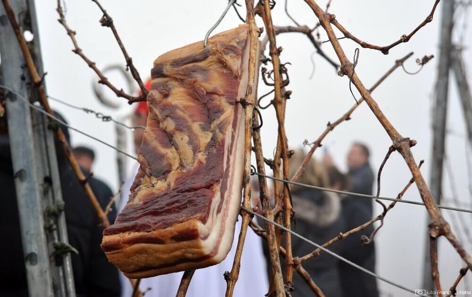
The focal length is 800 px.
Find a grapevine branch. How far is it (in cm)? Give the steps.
Location: (343, 119)
Endpoints: (289, 186), (412, 52)
Size in the image = sqrt((412 - 289)**2 + (186 - 52)**2) = 182 px
Physical size ~ 25.1 cm
Distance = focal length * physical size / size in the image = 800 * 25.1 / 182 = 110.3 cm
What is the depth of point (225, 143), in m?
0.897
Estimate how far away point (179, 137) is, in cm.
92.1
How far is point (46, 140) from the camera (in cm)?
122.5
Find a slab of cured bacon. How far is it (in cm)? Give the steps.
Location: (186, 162)
Endpoints: (156, 274), (222, 32)
Size in the image = sqrt((222 - 156)**2 + (274 - 32)**2) = 251 px
Physical size ~ 28.4 cm
Distance = focal length * physical size / size in the image = 800 * 28.4 / 251 = 90.5 cm
